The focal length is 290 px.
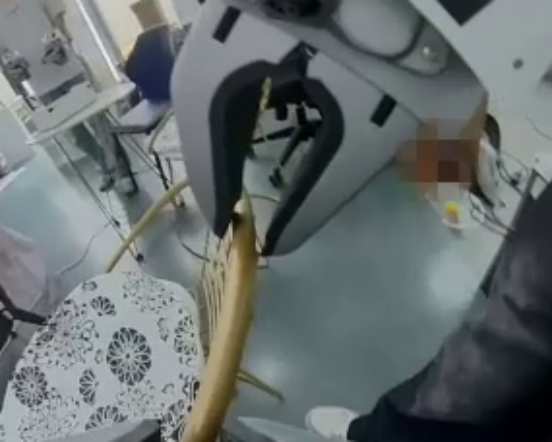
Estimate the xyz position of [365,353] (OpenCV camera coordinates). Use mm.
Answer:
(279, 379, 827)

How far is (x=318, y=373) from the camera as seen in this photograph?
791mm

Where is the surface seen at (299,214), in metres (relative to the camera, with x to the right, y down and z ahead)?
(0.011, -0.003, 0.144)

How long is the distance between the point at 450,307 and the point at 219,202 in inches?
40.04

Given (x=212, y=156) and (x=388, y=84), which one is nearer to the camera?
(x=388, y=84)

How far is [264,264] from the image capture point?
44.39 inches

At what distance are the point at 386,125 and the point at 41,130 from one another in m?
1.284

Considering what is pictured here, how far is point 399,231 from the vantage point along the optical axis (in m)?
1.188

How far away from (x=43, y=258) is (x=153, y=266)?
587 mm

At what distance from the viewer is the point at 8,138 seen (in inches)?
118.43

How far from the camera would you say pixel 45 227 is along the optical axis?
1.680m

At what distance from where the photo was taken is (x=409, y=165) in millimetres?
1513

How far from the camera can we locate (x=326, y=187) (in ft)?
0.445

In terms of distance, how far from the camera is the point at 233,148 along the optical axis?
0.138m

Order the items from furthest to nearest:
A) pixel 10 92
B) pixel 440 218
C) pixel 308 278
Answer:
1. pixel 10 92
2. pixel 440 218
3. pixel 308 278

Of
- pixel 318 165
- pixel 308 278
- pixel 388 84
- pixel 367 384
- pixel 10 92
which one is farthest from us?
pixel 10 92

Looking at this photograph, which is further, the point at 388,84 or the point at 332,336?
the point at 332,336

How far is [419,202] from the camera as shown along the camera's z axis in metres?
1.302

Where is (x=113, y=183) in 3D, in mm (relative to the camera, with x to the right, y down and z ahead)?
(-1079, -295, 1797)

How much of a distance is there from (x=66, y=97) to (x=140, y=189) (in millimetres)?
900

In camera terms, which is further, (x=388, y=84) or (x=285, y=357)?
(x=285, y=357)

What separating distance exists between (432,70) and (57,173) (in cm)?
325.0

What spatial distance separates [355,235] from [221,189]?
110.1cm
